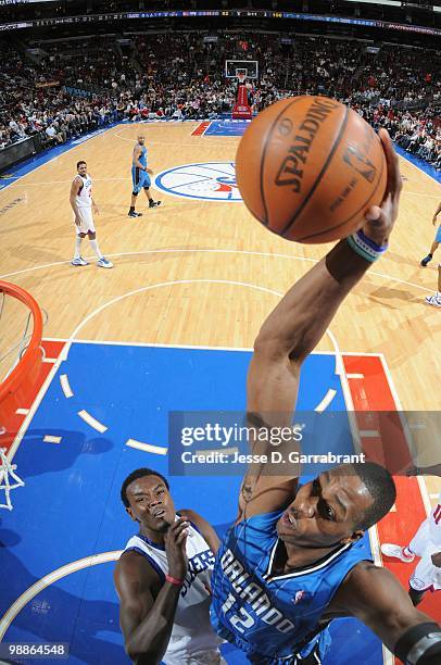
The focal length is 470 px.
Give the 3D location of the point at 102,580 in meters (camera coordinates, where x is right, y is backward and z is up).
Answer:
(-0.89, -3.56, -1.88)

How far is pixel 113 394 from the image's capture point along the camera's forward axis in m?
5.32

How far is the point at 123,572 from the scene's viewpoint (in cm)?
229

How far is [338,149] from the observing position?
1662 mm

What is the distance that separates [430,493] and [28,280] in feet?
21.4

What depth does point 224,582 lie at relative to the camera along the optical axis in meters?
1.82

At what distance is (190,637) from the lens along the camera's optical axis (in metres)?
2.47

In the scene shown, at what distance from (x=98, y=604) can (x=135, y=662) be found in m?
1.43

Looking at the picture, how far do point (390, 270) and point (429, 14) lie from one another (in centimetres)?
2843

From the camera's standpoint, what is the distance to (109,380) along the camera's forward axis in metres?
5.53

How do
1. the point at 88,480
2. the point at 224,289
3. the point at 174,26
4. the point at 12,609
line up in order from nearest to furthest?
the point at 12,609 < the point at 88,480 < the point at 224,289 < the point at 174,26

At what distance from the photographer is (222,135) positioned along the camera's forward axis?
63.1 feet

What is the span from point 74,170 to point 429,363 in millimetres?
12025

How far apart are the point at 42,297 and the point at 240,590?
20.8 feet

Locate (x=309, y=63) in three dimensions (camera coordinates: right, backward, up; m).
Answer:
(5.71, -30.36, 17.34)

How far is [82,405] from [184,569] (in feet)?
11.1

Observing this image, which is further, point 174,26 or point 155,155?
point 174,26

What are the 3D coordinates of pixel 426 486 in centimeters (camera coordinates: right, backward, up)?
(191, -438, -143)

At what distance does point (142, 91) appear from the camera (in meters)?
26.6

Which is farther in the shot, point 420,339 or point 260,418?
point 420,339

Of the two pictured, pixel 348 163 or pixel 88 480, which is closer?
pixel 348 163

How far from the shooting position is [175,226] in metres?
9.98

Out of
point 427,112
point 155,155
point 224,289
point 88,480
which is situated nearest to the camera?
point 88,480
